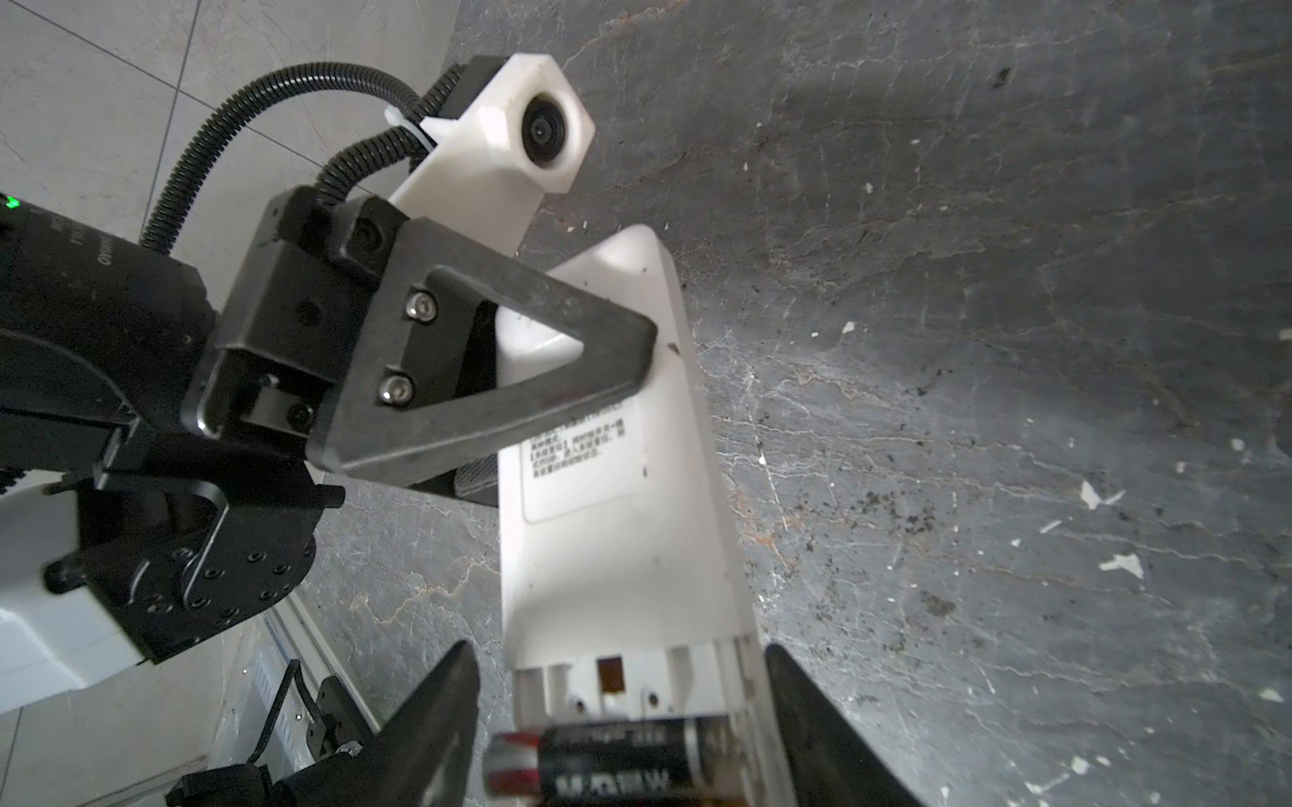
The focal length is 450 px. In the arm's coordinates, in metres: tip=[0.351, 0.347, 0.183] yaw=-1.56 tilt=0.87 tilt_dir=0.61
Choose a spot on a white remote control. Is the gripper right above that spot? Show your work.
White remote control: at (616, 545)
Spot straight below the gripper: (614, 662)
Gap right in the image ≈ 0.006 m
Gap up in the image ≈ 0.023 m
Image right, in the arm's axes = (cos(yaw), sin(yaw)) = (cos(-1.56), sin(-1.56)) = (0.011, -1.000)
Image up, in the arm's axes = (-sin(yaw), cos(yaw)) = (1.000, 0.011)
Move = gap right * image right + gap up * image up = 0.006 * (0.011, -1.000) + 0.023 * (1.000, 0.011) = (0.023, -0.006) m
Goal = tip + move = (0.351, 0.347) + (0.023, -0.006) = (0.374, 0.341) m
Distance to move = sqrt(0.023^2 + (-0.006)^2) = 0.024 m
Lined up (within 0.02 m)? 0.024 >= 0.02, so no
